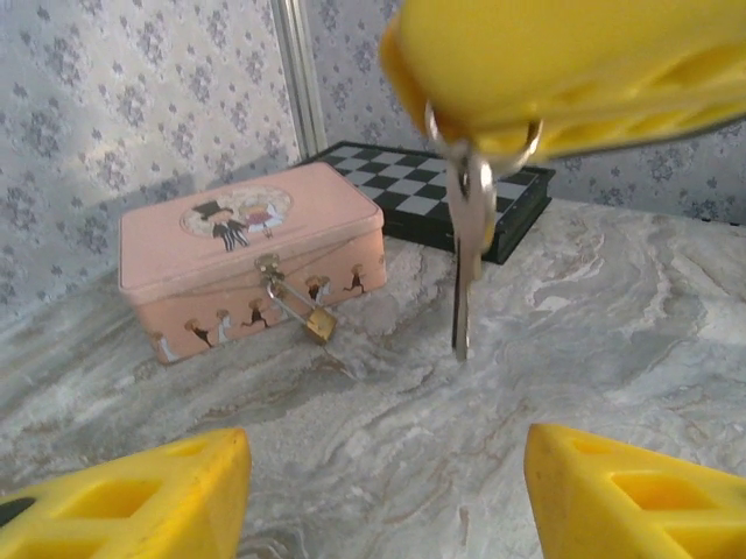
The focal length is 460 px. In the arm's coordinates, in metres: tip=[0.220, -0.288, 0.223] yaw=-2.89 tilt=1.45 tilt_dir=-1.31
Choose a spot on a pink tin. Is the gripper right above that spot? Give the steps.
Pink tin: pixel (252, 262)
Spot straight below the gripper: below the image
Offset right in the image ≈ -0.126 m
Offset up in the image ≈ 0.288 m
Image right, in the arm's axes = (cos(yaw), sin(yaw)) = (cos(-2.89), sin(-2.89)) = (-0.969, -0.249)
Image up, in the arm's axes = (-sin(yaw), cos(yaw)) = (0.249, -0.969)
Move = offset right * image right + offset up * image up = -0.126 * (-0.969, -0.249) + 0.288 * (0.249, -0.969) = (0.194, -0.248) m
Goal = tip + move = (0.220, -0.288) + (0.194, -0.248) = (0.414, -0.536) m
Distance to move = sqrt(0.194^2 + (-0.248)^2) = 0.315 m
Lined up (within 0.02 m)? 0.315 >= 0.02, so no
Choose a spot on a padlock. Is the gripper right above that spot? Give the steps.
Padlock: pixel (318, 323)
Spot straight below the gripper: below the image
Offset right in the image ≈ -0.074 m
Offset up in the image ≈ 0.274 m
Image right, in the arm's axes = (cos(yaw), sin(yaw)) = (cos(-2.89), sin(-2.89)) = (-0.969, -0.249)
Image up, in the arm's axes = (-sin(yaw), cos(yaw)) = (0.249, -0.969)
Move = offset right * image right + offset up * image up = -0.074 * (-0.969, -0.249) + 0.274 * (0.249, -0.969) = (0.140, -0.247) m
Goal = tip + move = (0.220, -0.288) + (0.140, -0.247) = (0.360, -0.535) m
Distance to move = sqrt(0.140^2 + (-0.247)^2) = 0.284 m
Lined up (within 0.02 m)? 0.284 >= 0.02, so no
